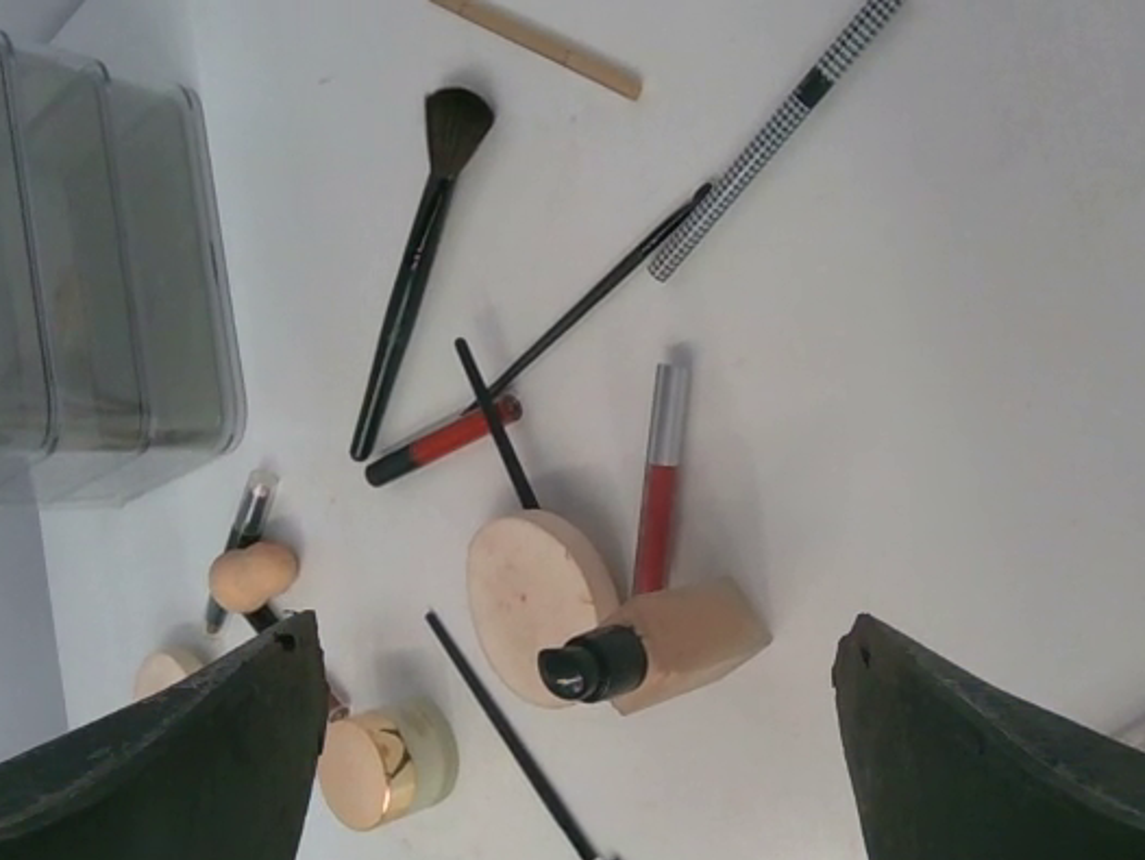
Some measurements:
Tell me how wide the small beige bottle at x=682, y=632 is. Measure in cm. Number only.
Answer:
3.6
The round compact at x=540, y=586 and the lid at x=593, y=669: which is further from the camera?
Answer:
round compact
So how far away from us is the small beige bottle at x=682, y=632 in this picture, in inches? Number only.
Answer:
12.8
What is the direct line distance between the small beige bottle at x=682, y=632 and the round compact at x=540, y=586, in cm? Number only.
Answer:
9.0
